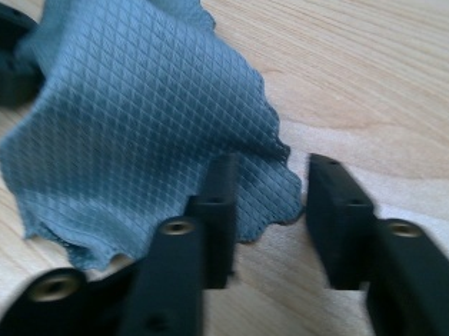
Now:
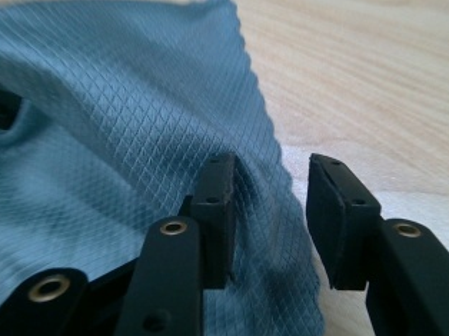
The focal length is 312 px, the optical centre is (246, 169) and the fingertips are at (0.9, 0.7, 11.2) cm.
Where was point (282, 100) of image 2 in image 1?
[323, 83]
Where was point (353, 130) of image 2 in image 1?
[400, 115]
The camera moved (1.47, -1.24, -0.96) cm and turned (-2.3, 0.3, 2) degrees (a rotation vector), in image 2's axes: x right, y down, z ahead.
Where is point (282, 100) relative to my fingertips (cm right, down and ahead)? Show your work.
Match in image 1: (323, 83)
Lens distortion: small
Without the rotation = (323, 83) rotated by (2.3, -0.3, -2) degrees = (319, 67)
Shift in x = 319 − 282 = 37 px
Pixels from centre = 319 − 246 = 73 px
Depth = (focal length × move right − pixels from centre × move ahead) ÷ shift = (312 × 1.47 − 73 × (-0.96)) ÷ 37 = (458.64 − (-70.08)) ÷ 37 = 528.72 ÷ 37 = 14.3 cm
Right of the camera = (x − centre x) × depth ÷ focal length = (282 − 246) × 14.3 ÷ 312 = 1.7 cm
Down from the camera = (y − centre y) × depth ÷ focal length = (100 − 169) × 14.3 ÷ 312 = -3.2 cm
From the fingertips = (right, down, depth) − fingertips = (1.7, -3.2, 14.3) − (0.9, 0.7, 11.2) = (0.8, -3.9, 3.1) cm
Would the fingertips close on that exact spot? no
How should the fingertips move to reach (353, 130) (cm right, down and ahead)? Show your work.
Match in image 1: (400, 115)
Lens distortion: small
Without the rotation = (400, 115) rotated by (2.3, -0.3, -2) degrees = (397, 97)
Shift in x = 397 − 353 = 44 px
Pixels from centre = 397 − 246 = 151 px
Depth = (focal length × move right − pixels from centre × move ahead) ÷ shift = (312 × 1.47 − 151 × (-0.96)) ÷ 44 = (458.64 − (-144.96)) ÷ 44 = 603.6 ÷ 44 = 13.7 cm
Right of the camera = (x − centre x) × depth ÷ focal length = (353 − 246) × 13.7 ÷ 312 = 4.7 cm
Down from the camera = (y − centre y) × depth ÷ focal length = (130 − 169) × 13.7 ÷ 312 = -1.7 cm
From the fingertips = (right, down, depth) − fingertips = (4.7, -1.7, 13.7) − (0.9, 0.7, 11.2) = (3.8, -2.4, 2.5) cm
Would the fingertips close on that exact spot? no
